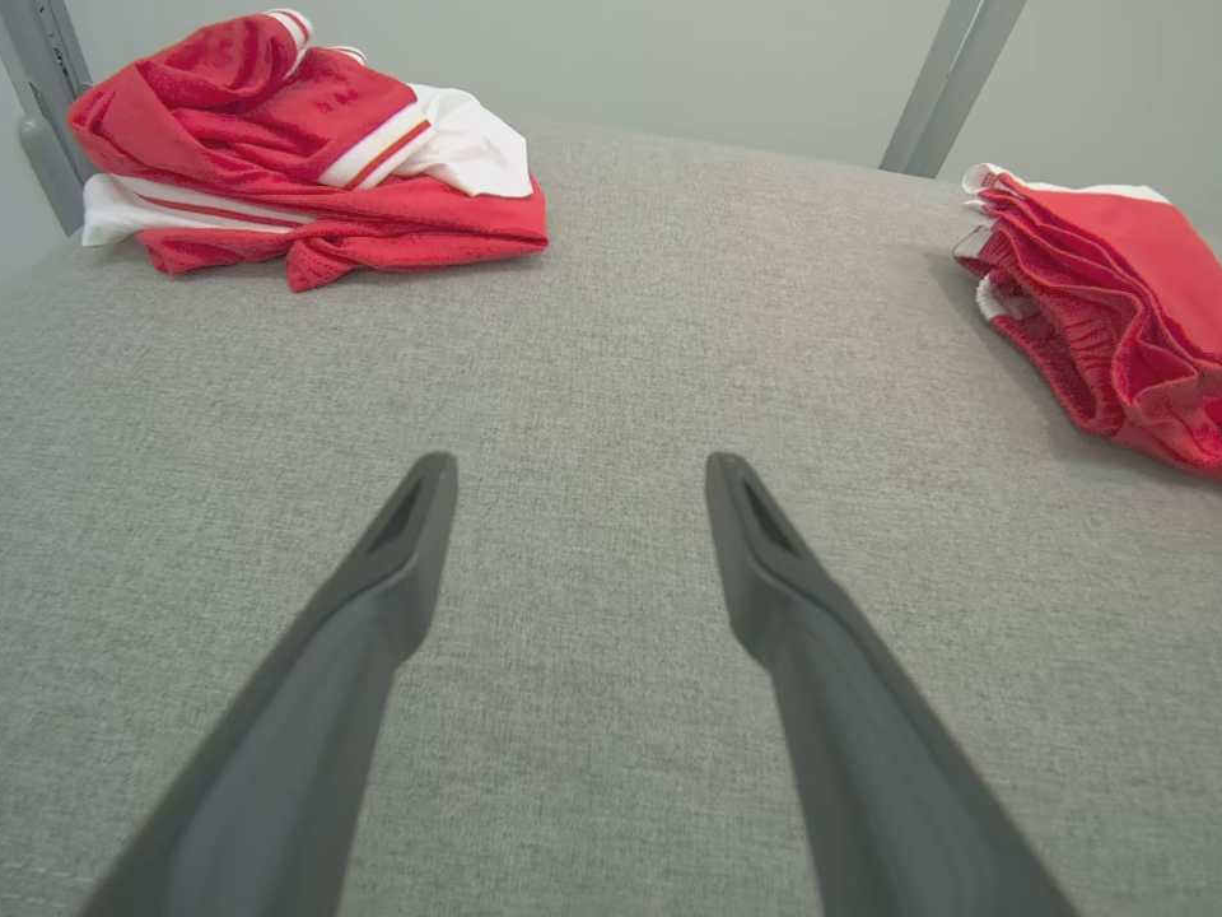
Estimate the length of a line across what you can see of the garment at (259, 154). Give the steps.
Physical size ≈ 19.4 cm
Opposite edges: (88, 183), (493, 116)
Apparent size = √((493 − 88)² + (183 − 116)²) = 411 px
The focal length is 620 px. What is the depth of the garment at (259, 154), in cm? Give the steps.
Distance from the camera = focal length × physical size ÷ apparent size = 620 × 19.4 ÷ 411 = 29.3 cm
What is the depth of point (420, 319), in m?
0.260
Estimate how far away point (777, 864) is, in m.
0.158
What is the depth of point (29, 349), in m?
0.243
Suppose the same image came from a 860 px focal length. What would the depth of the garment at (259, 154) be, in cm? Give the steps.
Distance from the camera = focal length × physical size ÷ apparent size = 860 × 19.4 ÷ 411 = 40.6 cm
